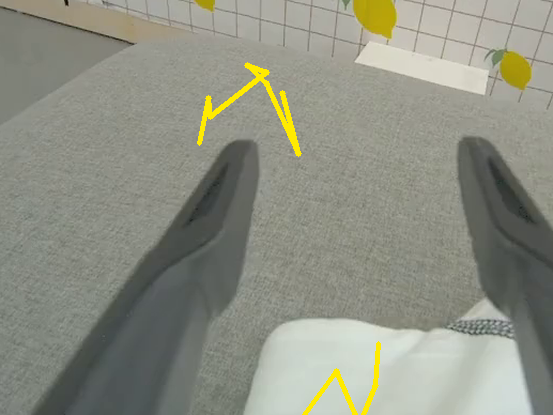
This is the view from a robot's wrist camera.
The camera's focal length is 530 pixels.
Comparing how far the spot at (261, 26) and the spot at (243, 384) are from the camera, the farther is the spot at (261, 26).
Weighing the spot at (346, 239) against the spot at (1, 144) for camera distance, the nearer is the spot at (346, 239).
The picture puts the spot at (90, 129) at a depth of 34cm.
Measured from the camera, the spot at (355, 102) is 37cm away.
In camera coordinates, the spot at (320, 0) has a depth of 89cm.
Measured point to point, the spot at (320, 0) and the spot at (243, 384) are 81cm apart.
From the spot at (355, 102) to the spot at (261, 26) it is 67cm.
